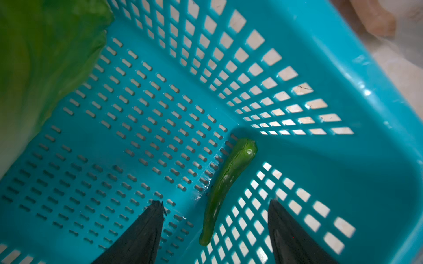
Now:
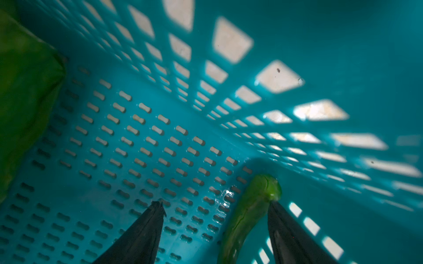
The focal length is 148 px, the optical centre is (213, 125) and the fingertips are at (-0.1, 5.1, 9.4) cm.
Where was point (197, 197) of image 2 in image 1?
[194, 154]
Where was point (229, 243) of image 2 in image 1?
[216, 192]
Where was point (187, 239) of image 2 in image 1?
[182, 189]
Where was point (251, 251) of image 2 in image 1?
[233, 199]
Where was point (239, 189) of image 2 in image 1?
[226, 151]
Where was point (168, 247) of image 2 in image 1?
[165, 194]
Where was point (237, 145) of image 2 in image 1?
[229, 115]
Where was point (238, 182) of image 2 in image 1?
[226, 145]
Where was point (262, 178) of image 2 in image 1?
[244, 139]
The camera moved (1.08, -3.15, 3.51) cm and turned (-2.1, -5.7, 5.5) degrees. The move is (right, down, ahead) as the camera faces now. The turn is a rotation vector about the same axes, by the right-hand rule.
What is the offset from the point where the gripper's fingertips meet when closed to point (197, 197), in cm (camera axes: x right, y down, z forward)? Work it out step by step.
In image 1: (194, 154)
Lens distortion: small
With the camera's turn undone = (194, 154) rotated by (2.1, 5.7, -5.5) degrees = (211, 149)
Shift in y = 149 - 197 = -48 px
Pixels from centre = 149 - 125 = 24 px
Depth = (focal length * move down - pixels from centre * move ahead) / shift = (148 * (-3.15) - 24 * 3.51) / (-48) = (-466.2 - 84.24) / (-48) = -550.44 / (-48) = 11.5 cm
Right of the camera ≈ -1.3 cm
Down from the camera ≈ 5.2 cm
Offset = (right, down, depth) - fingertips = (-1.3, 5.2, 11.5) - (-0.1, 5.1, 9.4) = (-1.2, 0.1, 2.1) cm
Between the fingers? no
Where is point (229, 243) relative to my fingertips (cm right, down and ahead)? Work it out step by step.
In image 1: (216, 192)
Lens distortion: small
With the camera's turn undone = (216, 192) rotated by (2.1, 5.7, -5.5) degrees = (237, 185)
Shift in y = 185 - 243 = -58 px
Pixels from centre = 185 - 125 = 60 px
Depth = (focal length * move down - pixels from centre * move ahead) / shift = (148 * (-3.15) - 60 * 3.51) / (-58) = (-466.2 - 210.6) / (-58) = -676.8 / (-58) = 11.7 cm
Right of the camera ≈ 1.3 cm
Down from the camera ≈ 8.7 cm
Offset = (right, down, depth) - fingertips = (1.3, 8.7, 11.7) - (-0.1, 5.1, 9.4) = (1.4, 3.6, 2.3) cm
Between the fingers? no
